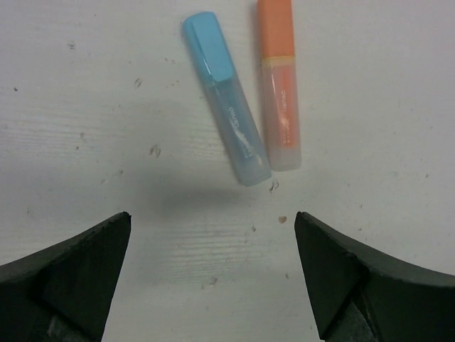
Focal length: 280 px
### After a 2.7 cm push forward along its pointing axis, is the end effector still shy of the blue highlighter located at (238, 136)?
yes

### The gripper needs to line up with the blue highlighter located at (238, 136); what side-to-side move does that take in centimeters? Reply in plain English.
Seen from the wrist camera, the blue highlighter located at (238, 136) is offset from the fingertips by 1.3 cm right.

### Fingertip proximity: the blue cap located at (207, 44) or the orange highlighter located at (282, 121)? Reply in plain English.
Between the blue cap located at (207, 44) and the orange highlighter located at (282, 121), the closer to the fingers is the orange highlighter.

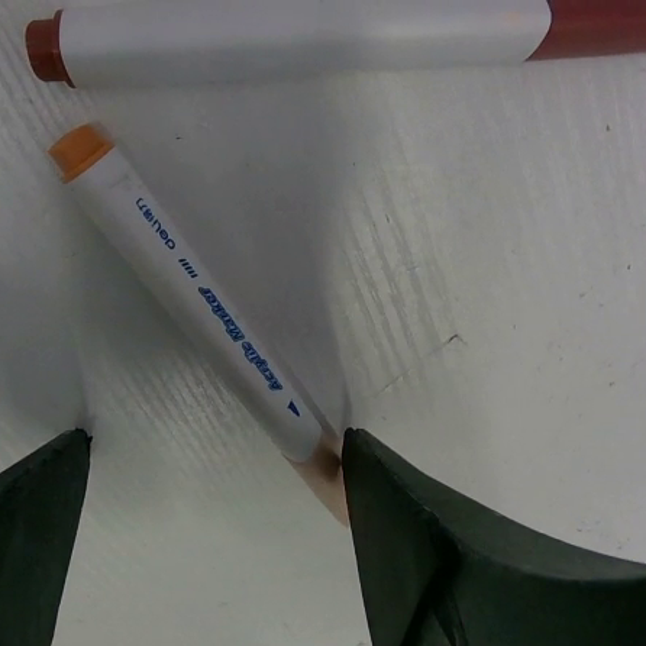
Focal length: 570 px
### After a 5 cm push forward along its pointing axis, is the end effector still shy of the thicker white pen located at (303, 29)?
no

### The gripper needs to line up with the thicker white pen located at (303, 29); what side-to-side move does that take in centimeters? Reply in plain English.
Seen from the wrist camera, the thicker white pen located at (303, 29) is offset from the fingertips by 1.8 cm right.

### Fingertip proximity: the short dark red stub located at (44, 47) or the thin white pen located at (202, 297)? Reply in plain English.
Between the short dark red stub located at (44, 47) and the thin white pen located at (202, 297), the closer to the fingers is the thin white pen.

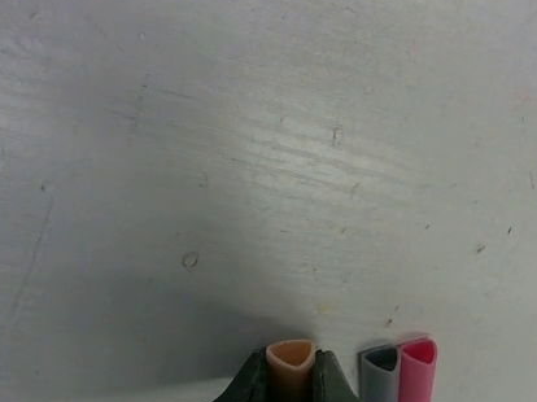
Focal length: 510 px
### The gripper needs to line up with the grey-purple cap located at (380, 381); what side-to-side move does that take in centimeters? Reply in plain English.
Seen from the wrist camera, the grey-purple cap located at (380, 381) is offset from the fingertips by 2.4 cm right.

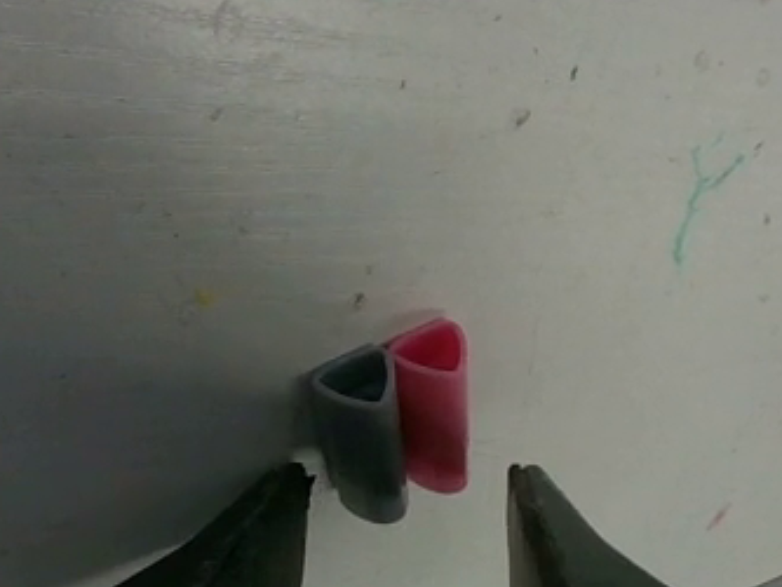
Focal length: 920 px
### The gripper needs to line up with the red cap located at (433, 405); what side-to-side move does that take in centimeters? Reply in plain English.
Seen from the wrist camera, the red cap located at (433, 405) is offset from the fingertips by 0.3 cm right.

